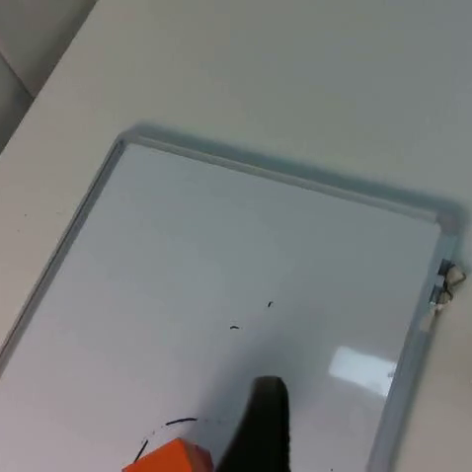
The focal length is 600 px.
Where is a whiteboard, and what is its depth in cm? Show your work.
Pixel: (204, 274)
Endpoints: (31, 300), (409, 395)
Size in pixels = √((409 - 31)² + (395 - 300)²) = 390 px
Real size ≈ 38.7 cm
Distance from the camera = focal length × real size / size in pixels = 600 × 38.7 / 390 = 59.5 cm
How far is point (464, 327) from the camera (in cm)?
55.4
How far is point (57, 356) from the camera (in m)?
0.604
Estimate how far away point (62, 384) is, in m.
0.591
